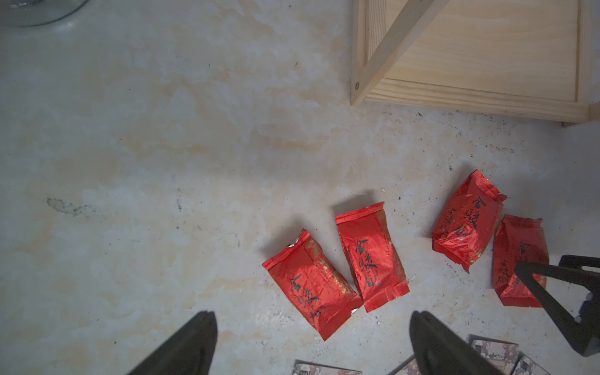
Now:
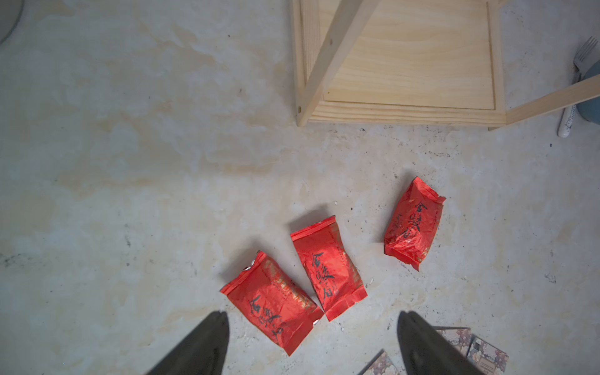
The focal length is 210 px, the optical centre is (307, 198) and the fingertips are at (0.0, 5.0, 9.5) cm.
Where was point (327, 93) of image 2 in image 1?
[389, 70]
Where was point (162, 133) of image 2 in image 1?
[218, 102]
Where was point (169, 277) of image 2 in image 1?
[213, 245]
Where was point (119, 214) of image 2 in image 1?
[173, 177]
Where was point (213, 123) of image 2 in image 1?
[267, 95]
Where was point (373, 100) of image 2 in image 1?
[437, 81]
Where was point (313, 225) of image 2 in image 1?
[359, 209]
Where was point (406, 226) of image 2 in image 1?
[460, 222]
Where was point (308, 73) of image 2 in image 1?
[371, 48]
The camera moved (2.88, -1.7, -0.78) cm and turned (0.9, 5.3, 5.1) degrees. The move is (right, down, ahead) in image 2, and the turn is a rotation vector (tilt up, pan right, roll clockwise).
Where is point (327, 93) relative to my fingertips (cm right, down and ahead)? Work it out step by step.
Same point in image 1: (389, 70)
Lens distortion: small
With the camera's turn undone = (389, 70) rotated by (-0.9, -5.3, -5.1) degrees = (356, 72)
Parallax in x = 356 - 327 = 29 px
Pixels from centre = 356 - 307 = 49 px
Depth = (focal length · move right - pixels from centre · move ahead) / parallax = (210 · 2.88 - 49 · (-0.78)) / 29 = (604.8 - (-38.22)) / 29 = 643.02 / 29 = 22.2 cm
Right of the camera ≈ 2.2 cm
Down from the camera ≈ -10.4 cm
From the fingertips = (right, down, depth) - fingertips = (2.2, -10.4, 22.2) - (0.0, 5.0, 9.5) = (2.2, -15.4, 12.7) cm
If I closed now, would that point be between the fingertips? no
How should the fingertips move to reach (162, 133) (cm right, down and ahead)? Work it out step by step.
Same point in image 1: (218, 102)
Lens distortion: small
With the camera's turn undone = (218, 102) rotated by (-0.9, -5.3, -5.1) degrees = (186, 111)
Parallax in x = 186 - 162 = 24 px
Pixels from centre = 186 - 307 = -121 px
Depth = (focal length · move right - pixels from centre · move ahead) / parallax = (210 · 2.88 - (-121) · (-0.78)) / 24 = (604.8 - 94.38) / 24 = 510.42 / 24 = 21.3 cm
Right of the camera ≈ -14.8 cm
Down from the camera ≈ -6.2 cm
From the fingertips = (right, down, depth) - fingertips = (-14.8, -6.2, 21.3) - (0.0, 5.0, 9.5) = (-14.8, -11.2, 11.8) cm
If I closed now, would that point be between the fingertips? no
